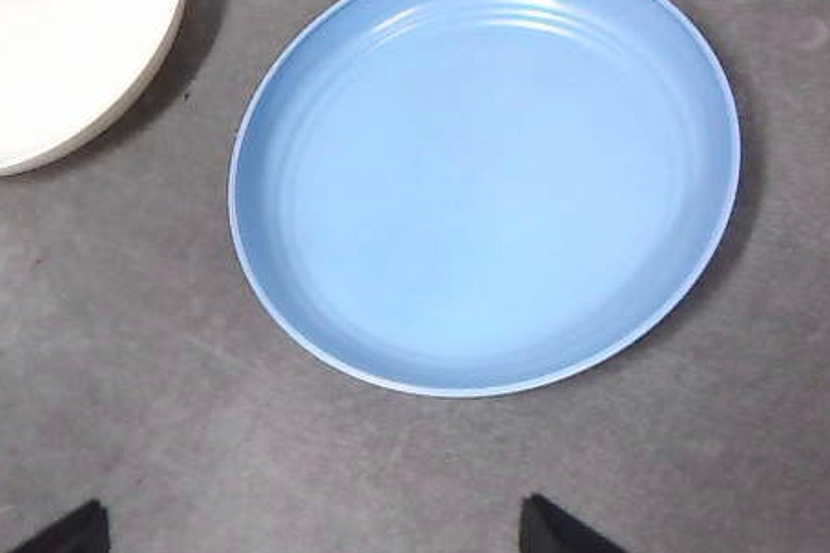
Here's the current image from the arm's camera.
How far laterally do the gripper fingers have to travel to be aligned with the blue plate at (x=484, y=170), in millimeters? About 72 mm to the right.
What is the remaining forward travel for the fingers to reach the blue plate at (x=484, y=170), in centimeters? That'd be 24.5 cm.
